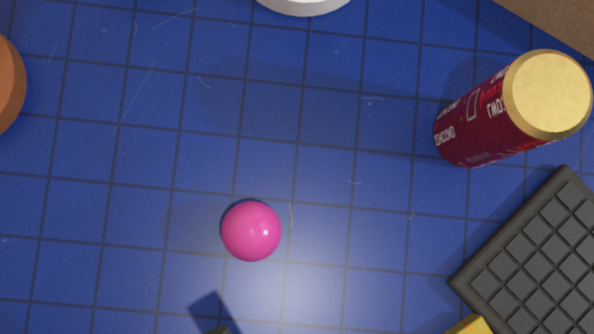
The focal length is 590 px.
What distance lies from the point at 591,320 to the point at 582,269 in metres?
0.04

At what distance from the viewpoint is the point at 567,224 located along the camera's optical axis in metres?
0.44

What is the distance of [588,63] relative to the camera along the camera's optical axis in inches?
18.81

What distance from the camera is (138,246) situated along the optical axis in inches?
17.02

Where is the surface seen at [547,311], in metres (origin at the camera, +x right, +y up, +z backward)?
(0.184, -0.107, -0.435)

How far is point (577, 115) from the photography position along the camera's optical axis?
329 millimetres

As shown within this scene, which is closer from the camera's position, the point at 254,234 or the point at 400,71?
the point at 254,234

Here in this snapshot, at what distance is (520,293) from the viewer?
0.43m

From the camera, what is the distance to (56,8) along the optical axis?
0.45 meters

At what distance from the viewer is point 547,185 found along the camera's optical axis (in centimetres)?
44.8

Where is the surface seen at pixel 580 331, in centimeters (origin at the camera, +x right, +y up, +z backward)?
(20.9, -12.1, -43.5)

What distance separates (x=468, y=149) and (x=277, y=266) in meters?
0.16

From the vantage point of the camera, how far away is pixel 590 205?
1.460ft

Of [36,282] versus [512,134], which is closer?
[512,134]

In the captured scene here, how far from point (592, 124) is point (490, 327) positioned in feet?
0.59

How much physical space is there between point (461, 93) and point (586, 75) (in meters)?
0.14

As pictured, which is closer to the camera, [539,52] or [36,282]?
[539,52]
